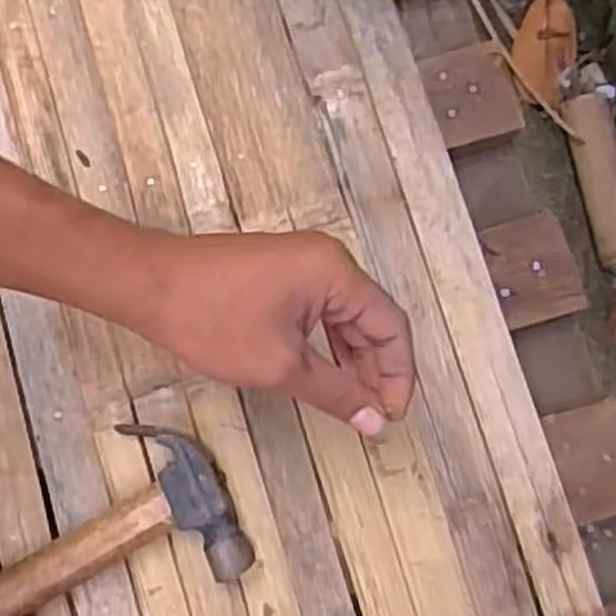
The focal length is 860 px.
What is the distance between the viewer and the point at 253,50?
1.627 ft

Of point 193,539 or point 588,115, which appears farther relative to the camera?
point 588,115

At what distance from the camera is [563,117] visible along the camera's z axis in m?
0.930

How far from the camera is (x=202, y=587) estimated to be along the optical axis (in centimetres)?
45.7

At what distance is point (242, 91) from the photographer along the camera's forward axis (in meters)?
0.492

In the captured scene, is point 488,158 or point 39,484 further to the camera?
point 488,158

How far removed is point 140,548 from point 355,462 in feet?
0.396

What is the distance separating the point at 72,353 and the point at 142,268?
148 mm

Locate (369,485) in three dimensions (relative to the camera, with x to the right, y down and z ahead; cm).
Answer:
(3.3, 9.4, 46.4)

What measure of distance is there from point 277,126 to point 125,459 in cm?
20.2

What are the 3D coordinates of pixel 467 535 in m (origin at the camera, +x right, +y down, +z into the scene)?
(0.084, 0.119, 0.460)

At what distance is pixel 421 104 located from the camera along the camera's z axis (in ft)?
1.597

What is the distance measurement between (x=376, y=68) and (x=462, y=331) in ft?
0.513

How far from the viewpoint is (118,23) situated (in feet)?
1.640

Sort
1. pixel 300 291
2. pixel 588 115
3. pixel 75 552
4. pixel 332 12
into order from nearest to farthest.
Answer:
1. pixel 300 291
2. pixel 75 552
3. pixel 332 12
4. pixel 588 115

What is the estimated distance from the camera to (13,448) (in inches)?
18.30

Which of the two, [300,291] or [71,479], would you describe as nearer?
[300,291]

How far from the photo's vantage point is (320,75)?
489mm

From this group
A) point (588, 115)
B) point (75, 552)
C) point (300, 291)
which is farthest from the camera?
point (588, 115)

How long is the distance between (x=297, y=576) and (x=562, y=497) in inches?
5.72

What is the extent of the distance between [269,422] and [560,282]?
0.590 ft

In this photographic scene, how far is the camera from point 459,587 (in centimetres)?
45.7

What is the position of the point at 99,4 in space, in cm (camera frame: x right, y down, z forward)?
(-12.3, -17.9, 50.2)
